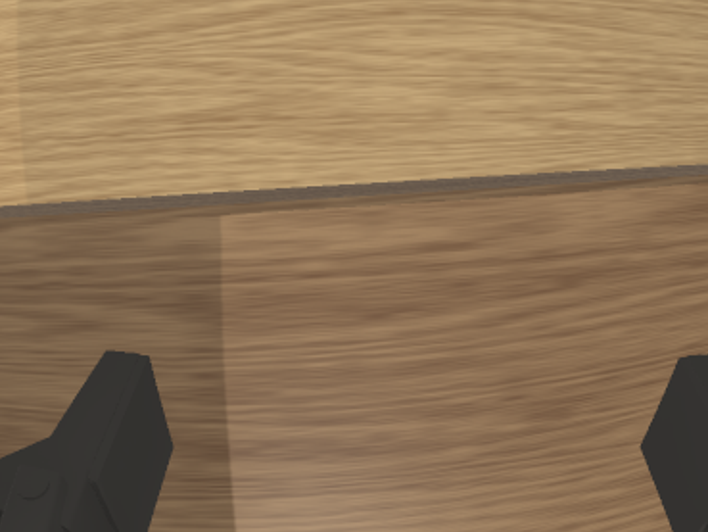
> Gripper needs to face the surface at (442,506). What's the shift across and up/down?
1.2 centimetres right, then 6.1 centimetres down
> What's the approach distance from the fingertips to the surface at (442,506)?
2.3 centimetres
